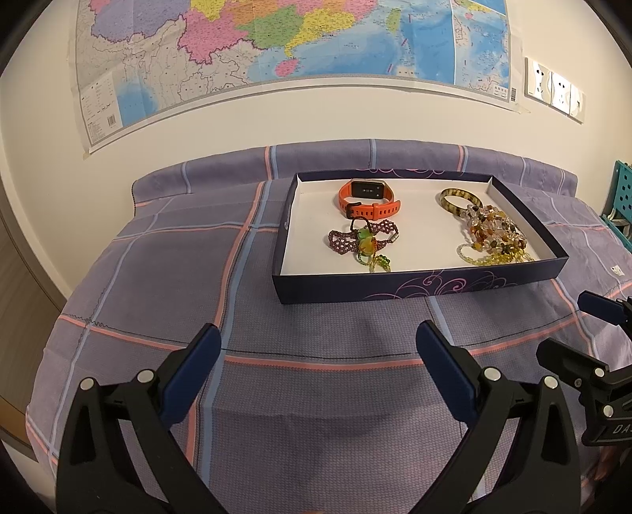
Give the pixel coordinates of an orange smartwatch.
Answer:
(369, 197)

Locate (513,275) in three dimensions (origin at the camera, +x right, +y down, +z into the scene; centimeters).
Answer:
(17.2, 1.7, 16.1)

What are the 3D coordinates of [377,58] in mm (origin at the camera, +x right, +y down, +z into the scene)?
(92, -303, 273)

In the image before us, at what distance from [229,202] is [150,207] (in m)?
0.168

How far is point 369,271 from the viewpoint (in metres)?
0.204

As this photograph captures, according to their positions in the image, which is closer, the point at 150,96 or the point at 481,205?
the point at 481,205

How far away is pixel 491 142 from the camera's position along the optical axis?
33.9 cm

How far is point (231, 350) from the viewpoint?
15.5 cm

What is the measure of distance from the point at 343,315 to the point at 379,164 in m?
0.286

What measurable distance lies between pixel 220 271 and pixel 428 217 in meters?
0.231

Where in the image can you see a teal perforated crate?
[619, 201]

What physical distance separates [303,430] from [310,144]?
14.87 inches

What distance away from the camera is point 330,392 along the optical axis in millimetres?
131

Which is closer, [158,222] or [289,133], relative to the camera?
[158,222]

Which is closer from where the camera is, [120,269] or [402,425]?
[402,425]

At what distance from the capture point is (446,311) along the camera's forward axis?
16.6 centimetres

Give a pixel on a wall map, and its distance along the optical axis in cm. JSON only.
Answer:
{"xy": [277, 51], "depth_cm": 27.0}

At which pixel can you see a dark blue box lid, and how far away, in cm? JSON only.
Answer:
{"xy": [415, 286], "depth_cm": 16.9}

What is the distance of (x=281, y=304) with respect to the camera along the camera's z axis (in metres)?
0.185

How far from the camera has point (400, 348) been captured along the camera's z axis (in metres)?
0.149

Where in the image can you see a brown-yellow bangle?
(459, 199)

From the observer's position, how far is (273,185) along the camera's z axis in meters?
0.333
